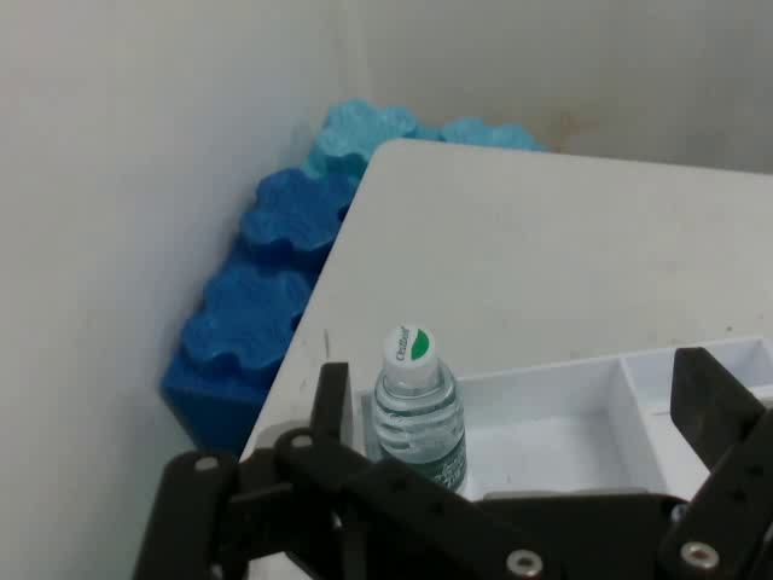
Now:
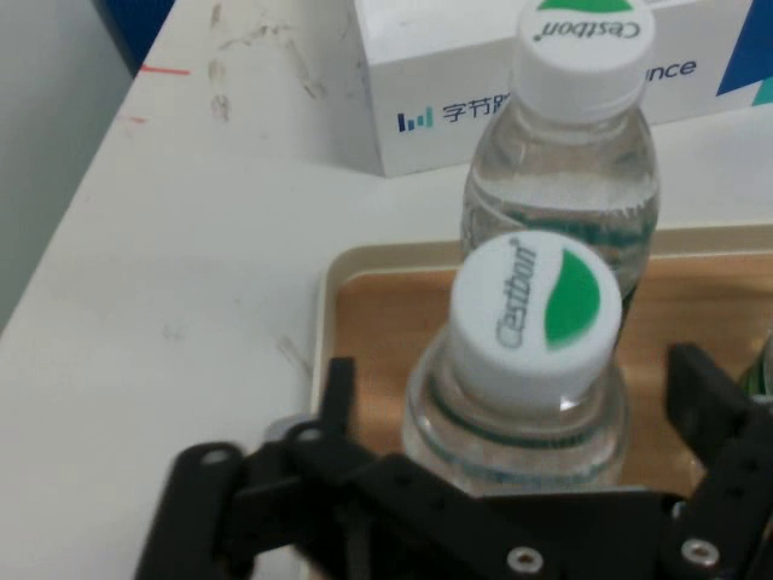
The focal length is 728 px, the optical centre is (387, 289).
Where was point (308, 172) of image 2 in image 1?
out of view
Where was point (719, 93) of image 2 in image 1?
out of view
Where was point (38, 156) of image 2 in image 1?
[100, 552]
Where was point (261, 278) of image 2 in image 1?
out of view
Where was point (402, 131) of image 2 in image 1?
out of view
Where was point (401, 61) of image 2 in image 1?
out of view
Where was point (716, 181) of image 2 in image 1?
out of view
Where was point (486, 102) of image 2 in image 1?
out of view
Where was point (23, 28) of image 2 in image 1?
[100, 453]
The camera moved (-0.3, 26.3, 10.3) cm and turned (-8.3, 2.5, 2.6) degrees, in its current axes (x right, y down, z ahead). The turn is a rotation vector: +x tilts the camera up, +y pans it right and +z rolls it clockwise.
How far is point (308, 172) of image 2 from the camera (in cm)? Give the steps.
Match in image 1: out of view, so can't triangulate
Depth by eye: about 40.6 cm
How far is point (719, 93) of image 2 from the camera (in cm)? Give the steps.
Match in image 1: out of view, so can't triangulate
Depth by eye: about 39.2 cm
